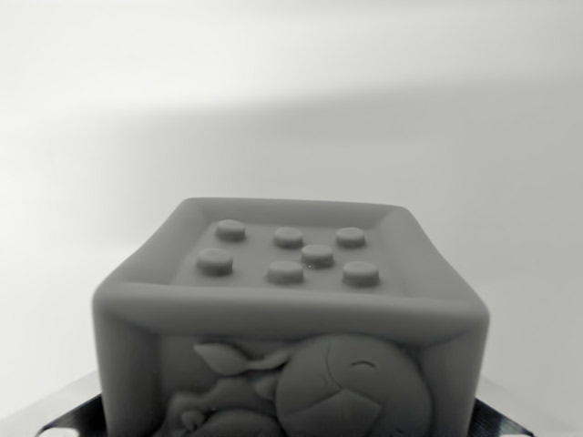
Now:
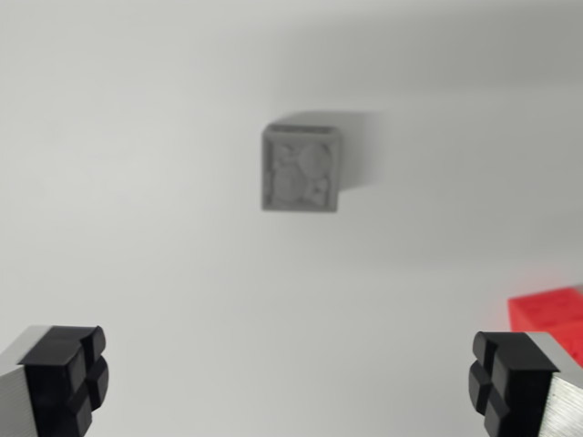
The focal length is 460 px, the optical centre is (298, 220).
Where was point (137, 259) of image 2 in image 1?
out of view
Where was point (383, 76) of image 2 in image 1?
[493, 47]
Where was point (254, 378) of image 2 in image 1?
out of view
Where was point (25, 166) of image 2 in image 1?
out of view
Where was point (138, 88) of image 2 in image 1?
out of view
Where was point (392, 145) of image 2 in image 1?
[502, 208]
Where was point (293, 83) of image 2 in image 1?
[273, 65]
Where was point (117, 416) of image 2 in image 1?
out of view
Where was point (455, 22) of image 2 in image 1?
out of view
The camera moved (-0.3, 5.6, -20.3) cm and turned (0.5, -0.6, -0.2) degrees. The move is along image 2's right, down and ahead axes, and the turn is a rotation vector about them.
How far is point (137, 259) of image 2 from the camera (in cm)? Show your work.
In image 1: out of view, so can't triangulate
Estimated depth ~ 39.0 cm
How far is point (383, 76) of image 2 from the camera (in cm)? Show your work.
In image 1: (493, 47)
Lens distortion: small
With the camera's turn undone = (493, 47) rotated by (-0.5, 0.6, 0.2) degrees = (499, 51)
Shift in x = 499 - 383 = 116 px
Pixels from centre = 499 - 298 = 201 px
Depth = (focal length * move right - pixels from centre * move ahead) / shift = (460 * (-0.3) - 201 * (-20.3)) / 116 = (-138 - (-4080.3)) / 116 = 3942.3 / 116 = 34.0 cm
